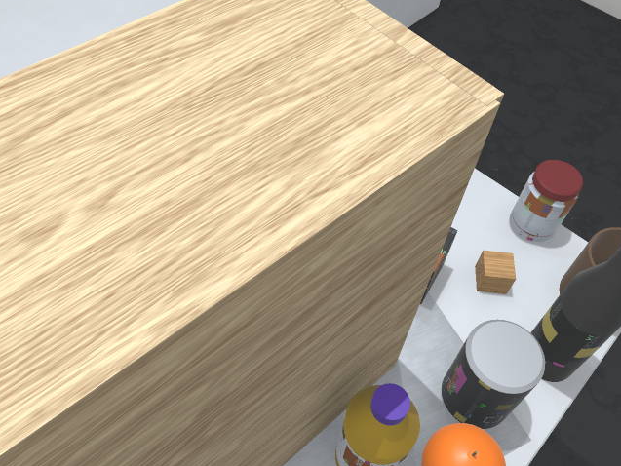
For this image, determine the depth of the jar @ [546, 200]. Round it.
Answer: 70 cm
The bottle @ [597, 303] — depth? Round it.
Answer: 54 cm
The can @ [492, 373] or the spot at [94, 275], farther from camera?
Answer: the can @ [492, 373]
Relative to the camera, is the spot at [577, 292] farther off than the spot at [454, 349]? (Y/N)
Answer: N
Which would the camera see as farther away: the spot at [134, 410] or the spot at [337, 450]?
Answer: the spot at [337, 450]
What's the range from the camera to the spot at [484, 338]? Round it.
Answer: 56 cm
